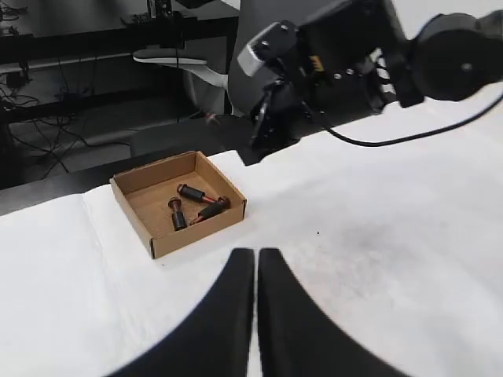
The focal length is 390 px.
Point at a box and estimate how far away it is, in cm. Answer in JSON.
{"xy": [196, 232], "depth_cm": 54.7}
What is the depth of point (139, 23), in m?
1.316
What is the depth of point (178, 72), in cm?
228.9
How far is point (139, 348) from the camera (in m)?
0.430
